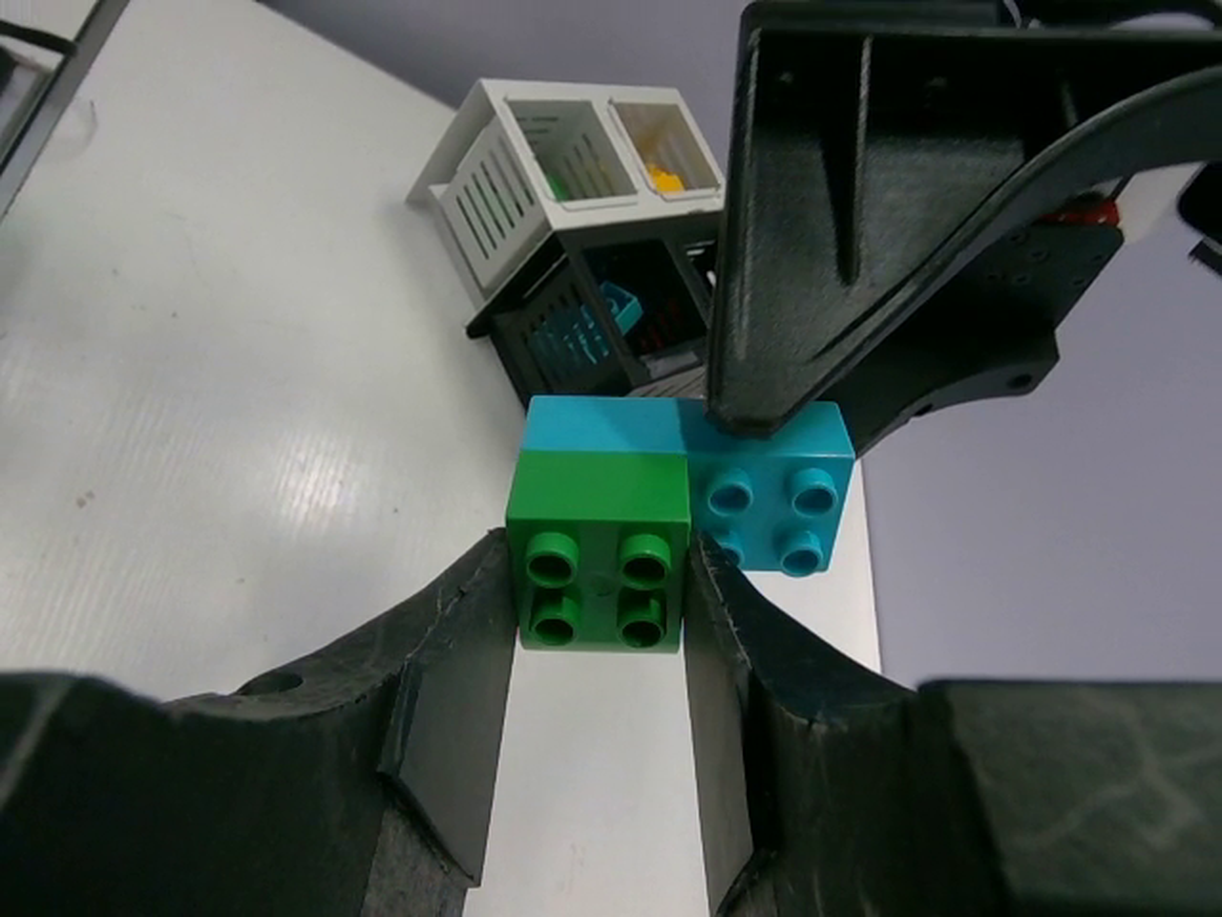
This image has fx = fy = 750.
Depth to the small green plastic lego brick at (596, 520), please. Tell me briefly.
12.8 cm.

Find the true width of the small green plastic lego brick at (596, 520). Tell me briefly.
I'd put it at 3.1 cm.

